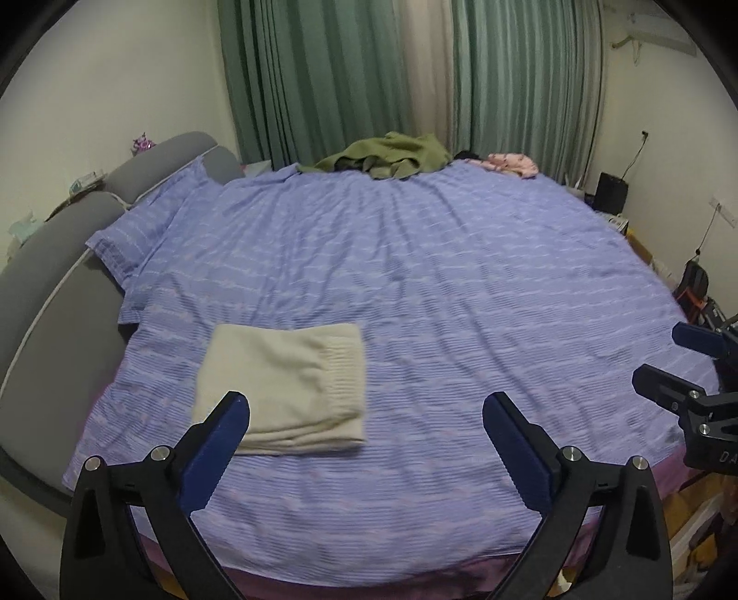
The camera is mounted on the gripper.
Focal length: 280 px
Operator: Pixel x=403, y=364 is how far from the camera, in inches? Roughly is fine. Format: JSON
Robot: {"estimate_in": 20}
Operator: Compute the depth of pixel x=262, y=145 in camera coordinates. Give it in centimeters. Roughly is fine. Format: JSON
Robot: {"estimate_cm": 191}
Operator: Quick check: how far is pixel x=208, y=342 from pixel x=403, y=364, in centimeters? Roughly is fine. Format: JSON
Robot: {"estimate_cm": 42}
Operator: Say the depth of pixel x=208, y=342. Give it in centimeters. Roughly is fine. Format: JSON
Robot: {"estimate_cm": 55}
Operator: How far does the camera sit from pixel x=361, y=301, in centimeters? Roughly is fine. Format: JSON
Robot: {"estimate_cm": 62}
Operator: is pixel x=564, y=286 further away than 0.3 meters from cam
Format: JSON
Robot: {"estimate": true}
